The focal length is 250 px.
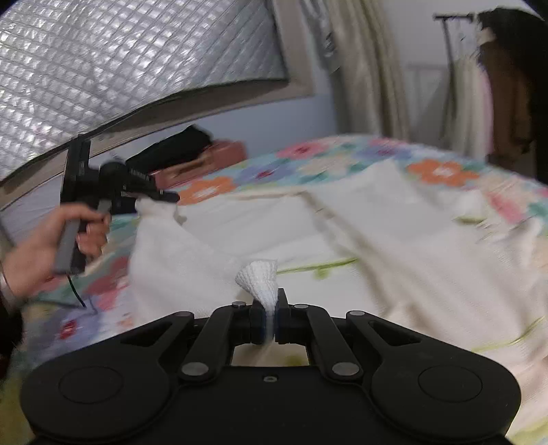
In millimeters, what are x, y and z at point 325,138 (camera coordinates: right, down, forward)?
(181, -321, 756)

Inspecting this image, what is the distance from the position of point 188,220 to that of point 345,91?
98.7cm

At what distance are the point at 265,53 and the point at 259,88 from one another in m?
0.186

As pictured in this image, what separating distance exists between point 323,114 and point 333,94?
0.281 meters

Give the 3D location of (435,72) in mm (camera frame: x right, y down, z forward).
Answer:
(640, -643, 671)

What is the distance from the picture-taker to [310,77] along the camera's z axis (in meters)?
1.193

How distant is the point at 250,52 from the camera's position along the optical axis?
0.948 meters

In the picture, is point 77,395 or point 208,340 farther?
point 208,340

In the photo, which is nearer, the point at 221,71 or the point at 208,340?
the point at 208,340

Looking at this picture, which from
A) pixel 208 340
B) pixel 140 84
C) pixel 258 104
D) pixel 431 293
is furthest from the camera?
pixel 258 104

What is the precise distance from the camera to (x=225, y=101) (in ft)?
3.404

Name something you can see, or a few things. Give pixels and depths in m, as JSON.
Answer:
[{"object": "floral bedspread", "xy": [442, 172], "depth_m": 0.433}, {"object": "white knit garment", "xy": [360, 233], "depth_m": 0.315}]

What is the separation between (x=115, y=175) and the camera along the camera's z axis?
278 millimetres

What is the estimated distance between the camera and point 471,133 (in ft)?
2.094

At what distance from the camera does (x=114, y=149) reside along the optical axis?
34.04 inches

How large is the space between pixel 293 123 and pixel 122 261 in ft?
3.790

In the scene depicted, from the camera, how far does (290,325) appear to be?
0.095 meters

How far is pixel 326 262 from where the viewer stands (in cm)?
29.2
